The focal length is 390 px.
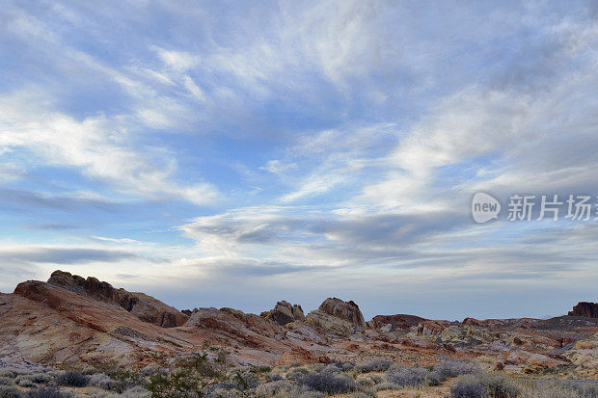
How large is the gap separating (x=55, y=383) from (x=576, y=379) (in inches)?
1120

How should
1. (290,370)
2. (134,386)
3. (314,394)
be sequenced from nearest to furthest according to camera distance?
(314,394)
(134,386)
(290,370)

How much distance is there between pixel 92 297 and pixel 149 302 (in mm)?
10159

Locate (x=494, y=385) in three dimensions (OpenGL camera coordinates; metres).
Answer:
(6.72, -6.48, -13.40)

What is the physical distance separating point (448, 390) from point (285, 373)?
1167 cm

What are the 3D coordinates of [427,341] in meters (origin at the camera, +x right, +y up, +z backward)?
(25.37, -28.33, -76.92)

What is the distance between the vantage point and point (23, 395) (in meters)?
14.5

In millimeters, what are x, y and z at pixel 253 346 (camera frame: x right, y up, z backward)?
(-6170, -20017, -52620)

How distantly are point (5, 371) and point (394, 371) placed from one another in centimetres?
2134

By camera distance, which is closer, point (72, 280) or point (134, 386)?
point (134, 386)

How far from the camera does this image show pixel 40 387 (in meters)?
17.1

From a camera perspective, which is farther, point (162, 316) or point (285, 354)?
point (162, 316)

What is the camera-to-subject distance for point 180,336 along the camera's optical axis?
47898mm

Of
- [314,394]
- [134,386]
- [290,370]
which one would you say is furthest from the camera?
[290,370]

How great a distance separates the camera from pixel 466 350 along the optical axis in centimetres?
6284

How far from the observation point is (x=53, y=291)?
45950mm

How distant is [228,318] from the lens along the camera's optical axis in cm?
6017

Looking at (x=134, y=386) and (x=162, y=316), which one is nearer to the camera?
(x=134, y=386)

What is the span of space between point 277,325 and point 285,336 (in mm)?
6526

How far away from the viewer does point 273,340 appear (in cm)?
5908

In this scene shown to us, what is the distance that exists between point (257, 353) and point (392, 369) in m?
29.5

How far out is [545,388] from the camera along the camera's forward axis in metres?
12.3

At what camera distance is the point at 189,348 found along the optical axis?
42127 mm
